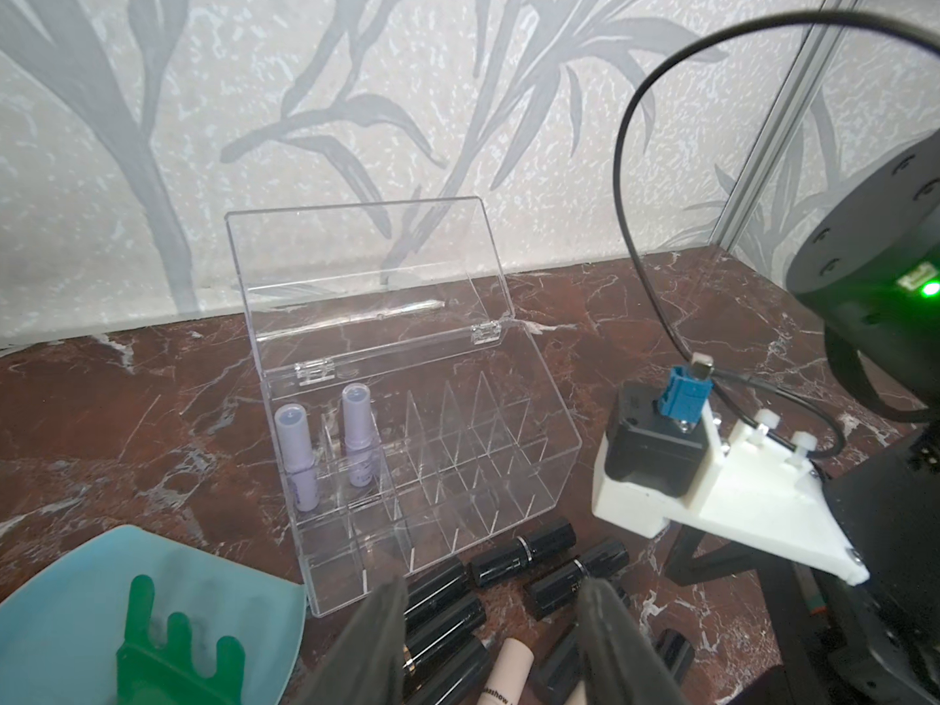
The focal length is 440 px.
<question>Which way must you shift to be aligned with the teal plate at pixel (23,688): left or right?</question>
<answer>Left.</answer>
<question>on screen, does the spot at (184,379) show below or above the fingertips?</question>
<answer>Above.</answer>
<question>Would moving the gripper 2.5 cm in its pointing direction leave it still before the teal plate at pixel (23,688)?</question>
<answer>Yes.</answer>
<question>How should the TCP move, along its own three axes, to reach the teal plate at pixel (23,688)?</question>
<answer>Left: 22.2 cm / down: 13.9 cm / forward: 5.7 cm.</answer>
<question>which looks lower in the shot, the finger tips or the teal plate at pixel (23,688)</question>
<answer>The teal plate at pixel (23,688).</answer>
